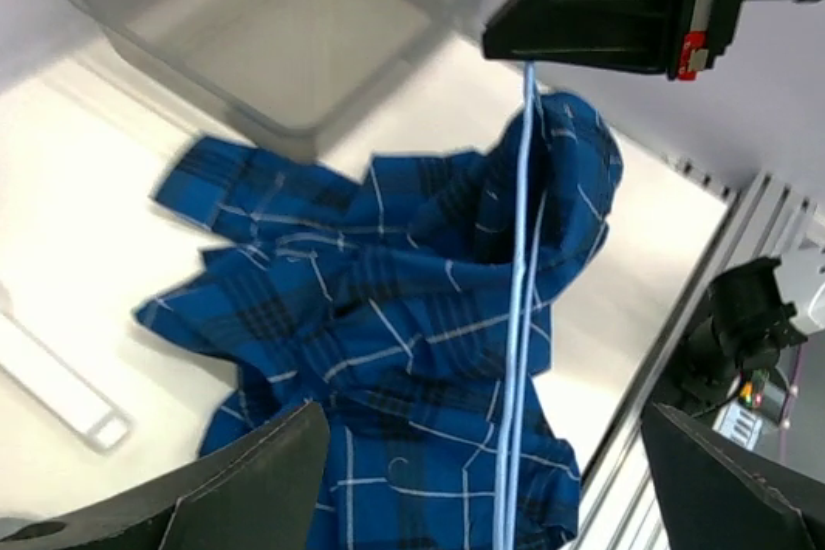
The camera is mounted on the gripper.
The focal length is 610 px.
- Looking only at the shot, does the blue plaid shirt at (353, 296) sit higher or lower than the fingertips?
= higher
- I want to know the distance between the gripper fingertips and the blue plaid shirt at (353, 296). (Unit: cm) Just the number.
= 31.9
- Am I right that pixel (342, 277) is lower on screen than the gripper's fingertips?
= no
